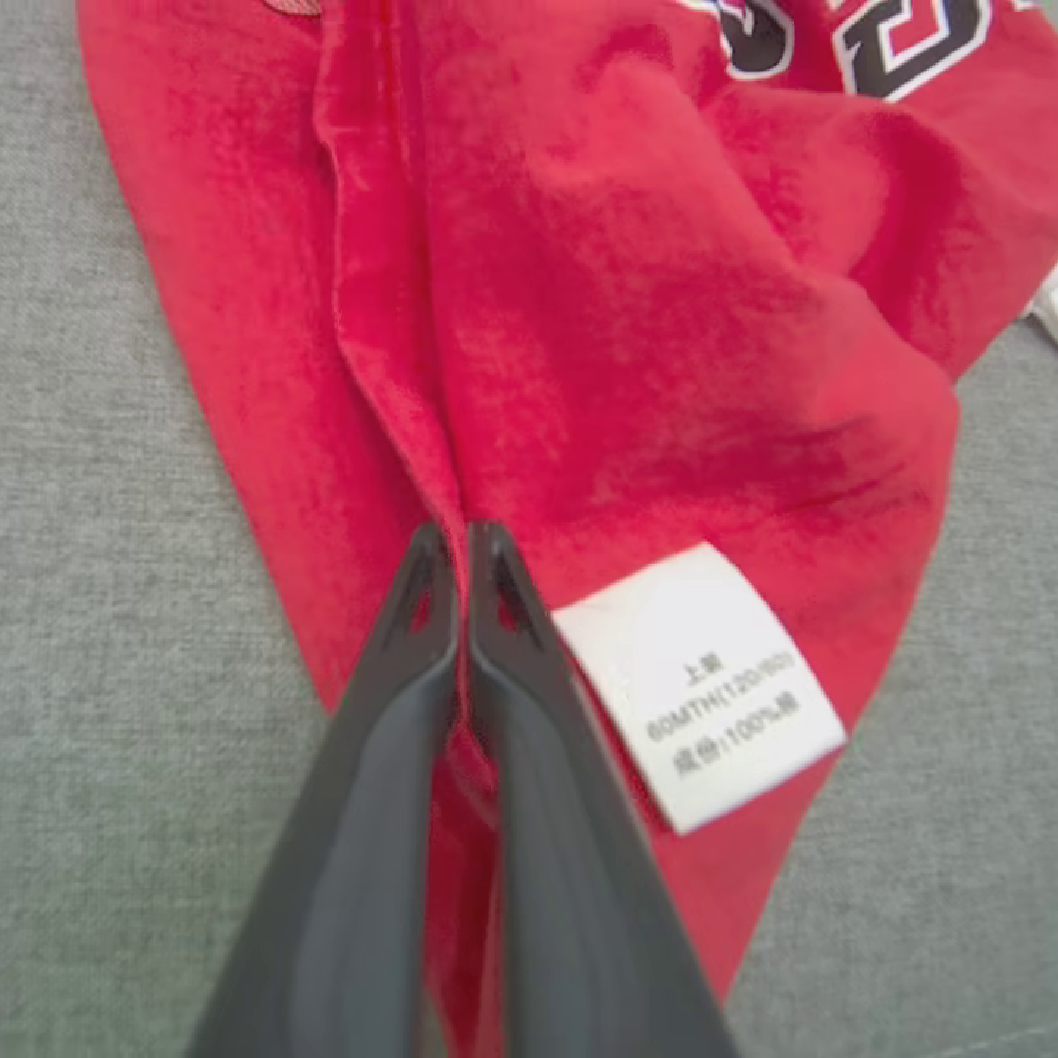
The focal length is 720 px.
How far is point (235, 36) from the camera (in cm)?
13.8
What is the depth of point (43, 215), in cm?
12.5
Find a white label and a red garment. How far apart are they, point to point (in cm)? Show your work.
White label: at (751, 744), depth ≈ 9.0 cm
Red garment: at (594, 276), depth ≈ 10.3 cm
Difference across the image ≈ 6.6 cm
Depth difference = 10.3 - 9.0 = 1.3 cm
Distance = √(difference across the image² + depth difference²) = √(6.6² + 1.3²) = 6.7 cm
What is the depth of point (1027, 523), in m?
0.146
